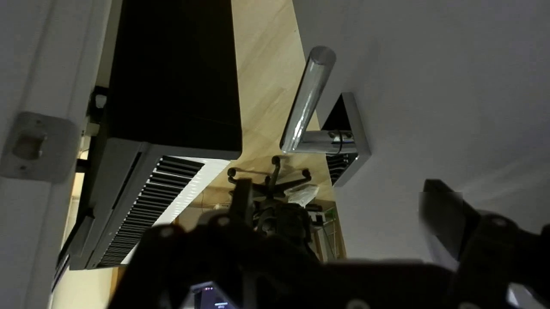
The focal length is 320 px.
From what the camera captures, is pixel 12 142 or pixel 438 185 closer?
pixel 438 185

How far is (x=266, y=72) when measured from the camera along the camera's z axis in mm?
1542

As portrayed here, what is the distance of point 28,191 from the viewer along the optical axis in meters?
0.226

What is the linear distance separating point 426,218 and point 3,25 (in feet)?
1.122

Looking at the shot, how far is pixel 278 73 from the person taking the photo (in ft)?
5.107

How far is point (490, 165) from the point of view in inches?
6.22

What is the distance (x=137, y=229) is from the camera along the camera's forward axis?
1.067 metres

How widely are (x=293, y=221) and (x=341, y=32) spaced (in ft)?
7.013

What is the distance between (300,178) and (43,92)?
8.004 feet

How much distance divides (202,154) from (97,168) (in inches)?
8.88

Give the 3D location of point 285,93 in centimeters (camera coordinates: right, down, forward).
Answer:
(4.5, -33.7, 169.6)

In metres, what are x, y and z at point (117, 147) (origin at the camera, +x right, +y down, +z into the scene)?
(-0.302, -0.016, 0.598)

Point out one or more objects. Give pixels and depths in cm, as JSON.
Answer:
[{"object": "strike plate", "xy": [39, 147], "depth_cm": 24.1}, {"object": "handle", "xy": [307, 103], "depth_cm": 24.1}, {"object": "wheeled chair", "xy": [275, 185], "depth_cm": 255.1}, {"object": "keyboard piano", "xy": [172, 86], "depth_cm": 67.4}]

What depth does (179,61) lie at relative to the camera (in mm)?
712

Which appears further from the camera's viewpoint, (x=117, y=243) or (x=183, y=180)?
(x=117, y=243)

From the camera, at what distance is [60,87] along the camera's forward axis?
0.272 metres

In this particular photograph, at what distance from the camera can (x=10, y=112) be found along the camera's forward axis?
23.9 cm

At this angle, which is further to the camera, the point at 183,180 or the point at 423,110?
the point at 183,180
